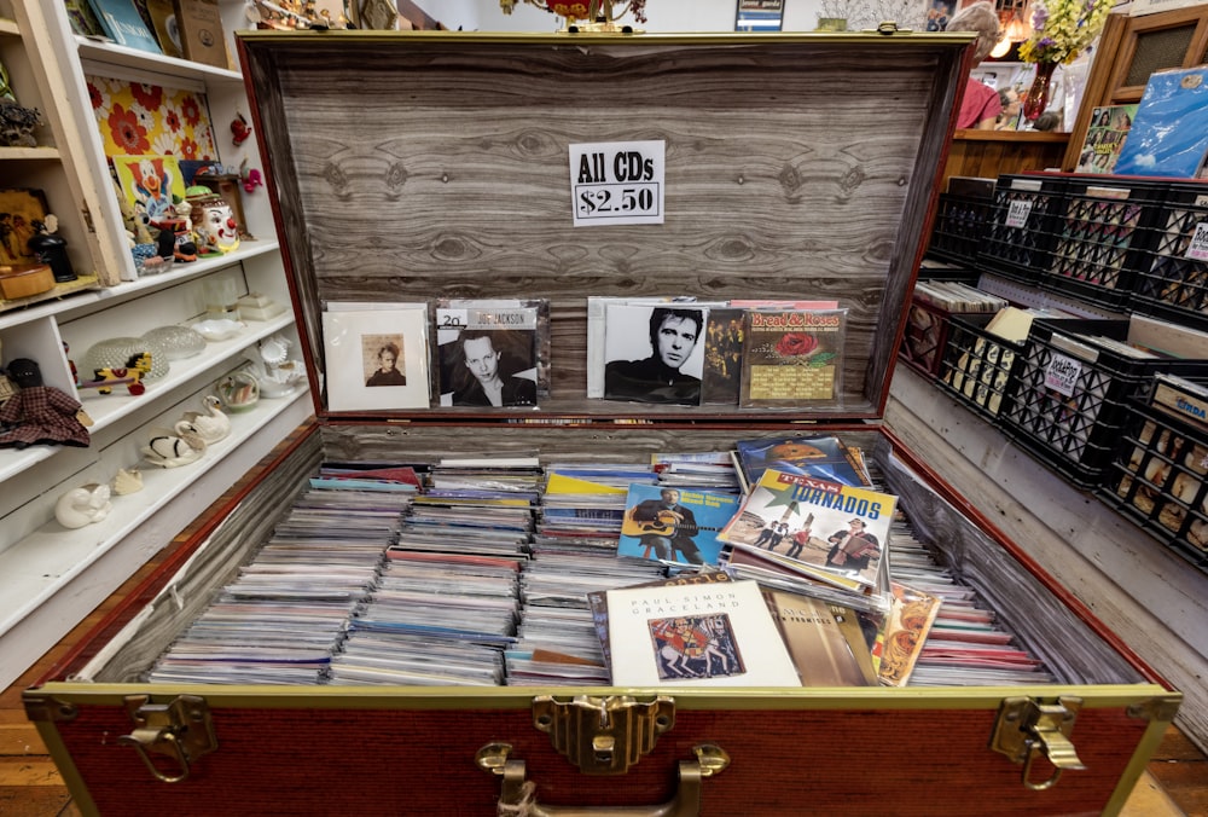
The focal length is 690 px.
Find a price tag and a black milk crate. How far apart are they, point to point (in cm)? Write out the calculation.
Price tag: at (617, 183), depth ≈ 84.1 cm
Black milk crate: at (1101, 238), depth ≈ 125.3 cm
Gap across the image ≈ 88.2 cm
Depth gap = 125.3 − 84.1 = 41.2 cm
Total distance = √(gap across the image² + depth gap²) = √(88.2² + 41.2²) = 97.3 cm
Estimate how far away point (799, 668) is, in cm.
65.3
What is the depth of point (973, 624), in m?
0.72
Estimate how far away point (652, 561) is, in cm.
79.6
